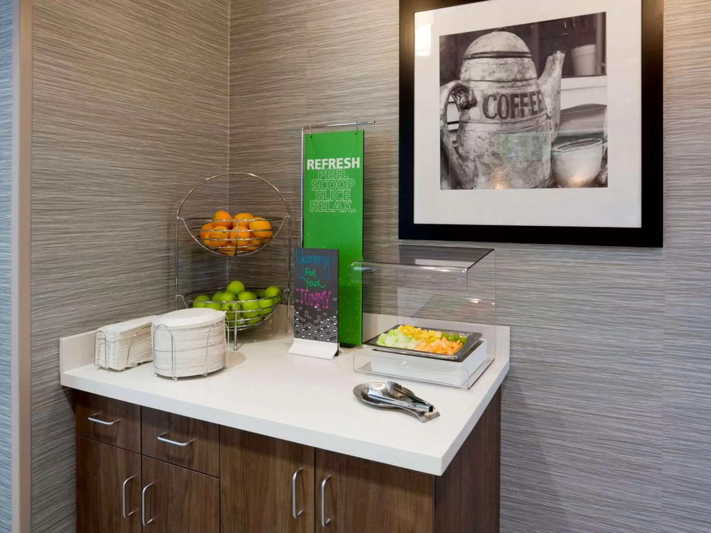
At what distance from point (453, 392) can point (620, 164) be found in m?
0.80

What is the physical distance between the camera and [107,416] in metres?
1.45

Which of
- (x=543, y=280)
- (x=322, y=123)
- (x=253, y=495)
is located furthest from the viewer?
(x=322, y=123)

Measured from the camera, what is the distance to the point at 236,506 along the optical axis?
1255 mm

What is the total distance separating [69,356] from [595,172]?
1629 mm

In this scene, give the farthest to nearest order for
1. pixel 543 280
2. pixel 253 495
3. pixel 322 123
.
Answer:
pixel 322 123
pixel 543 280
pixel 253 495

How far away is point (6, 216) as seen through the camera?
4.49 feet

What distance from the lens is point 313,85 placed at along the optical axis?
1.89 metres

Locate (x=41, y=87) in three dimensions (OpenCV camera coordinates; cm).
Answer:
(-87, -50, 139)

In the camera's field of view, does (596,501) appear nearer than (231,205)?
Yes

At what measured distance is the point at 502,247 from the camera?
1.56 meters

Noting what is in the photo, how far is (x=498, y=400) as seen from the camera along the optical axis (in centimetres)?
154

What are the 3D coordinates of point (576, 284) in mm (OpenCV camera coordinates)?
(664, 55, 1458)

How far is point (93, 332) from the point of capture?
5.05 ft

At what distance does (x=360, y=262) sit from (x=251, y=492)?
0.72 metres

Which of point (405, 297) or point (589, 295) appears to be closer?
point (589, 295)

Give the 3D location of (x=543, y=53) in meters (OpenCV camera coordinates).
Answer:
(0.57, -0.64, 1.46)

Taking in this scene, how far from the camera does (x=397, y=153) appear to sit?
173cm

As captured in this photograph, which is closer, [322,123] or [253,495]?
[253,495]

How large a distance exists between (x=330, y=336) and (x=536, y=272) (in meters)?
0.69

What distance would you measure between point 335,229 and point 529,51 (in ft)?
2.76

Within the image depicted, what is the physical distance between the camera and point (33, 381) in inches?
55.2

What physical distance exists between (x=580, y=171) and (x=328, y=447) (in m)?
1.04
